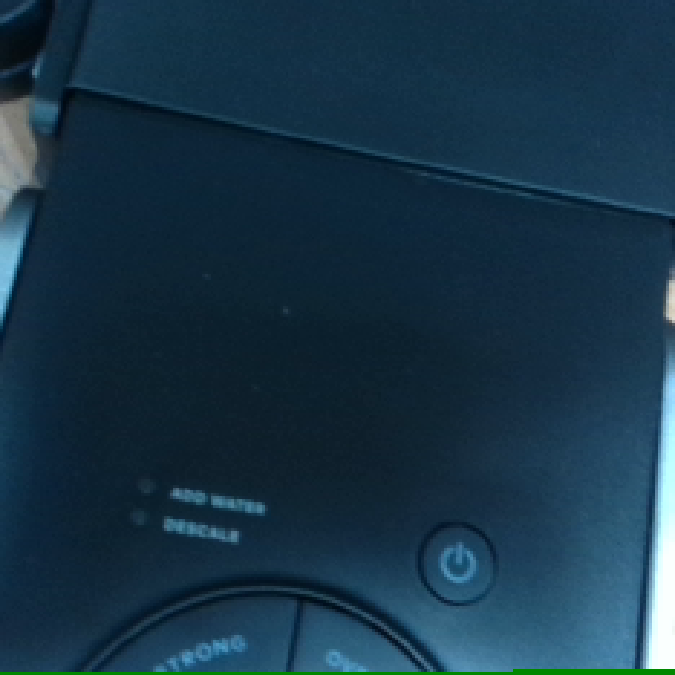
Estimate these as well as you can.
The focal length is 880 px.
I need the width of the power button at (457,561).
Answer: 1.1 centimetres
What's the depth to the power button at (457,561)?
a) 3.6 centimetres b) 13.8 centimetres c) 7.0 centimetres
Answer: b
